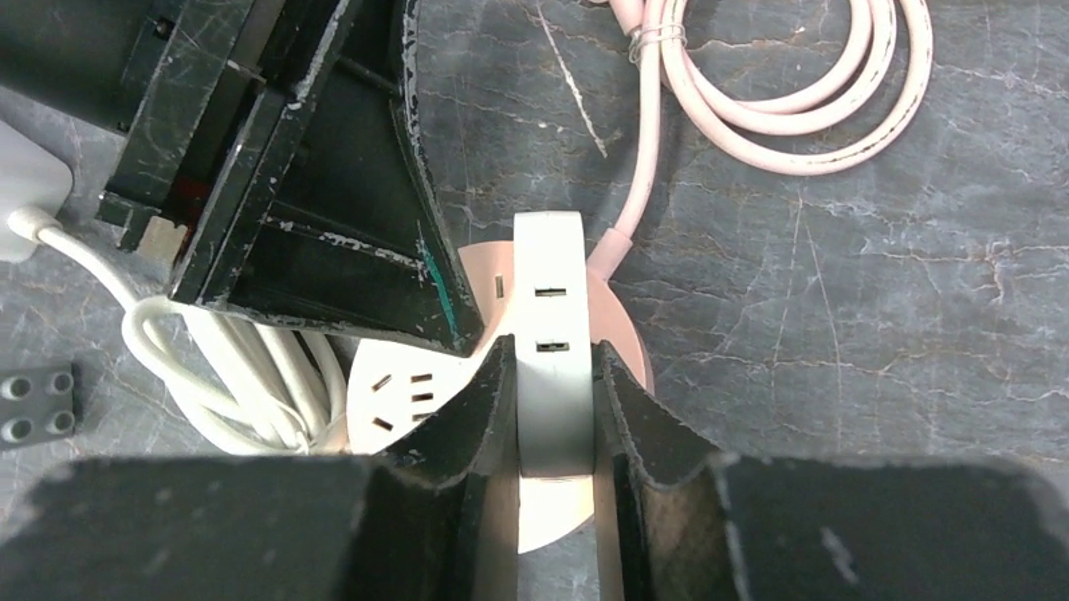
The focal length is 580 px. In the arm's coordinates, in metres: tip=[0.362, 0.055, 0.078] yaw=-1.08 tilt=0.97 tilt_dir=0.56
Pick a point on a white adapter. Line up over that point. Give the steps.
White adapter: pixel (34, 172)
Spot straight below the gripper: (559, 350)
Gap right in the picture ≈ -0.229 m
Gap up in the picture ≈ 0.070 m
Picture right, in the arm's axes = (cos(yaw), sin(yaw)) = (cos(-1.08), sin(-1.08)) = (0.471, -0.882)
Picture up, in the arm's axes = (-sin(yaw), cos(yaw)) = (0.882, 0.471)
Move = gap right × picture right + gap up × picture up = -0.229 × (0.471, -0.882) + 0.070 × (0.882, 0.471) = (-0.046, 0.235) m
New position = tip + move = (0.362, 0.055) + (-0.046, 0.235) = (0.316, 0.290) m
Length of the move = √((-0.046)² + 0.235²) = 0.239 m
Lined up to begin with (within 0.02 m)? 0.239 ≥ 0.02, so no
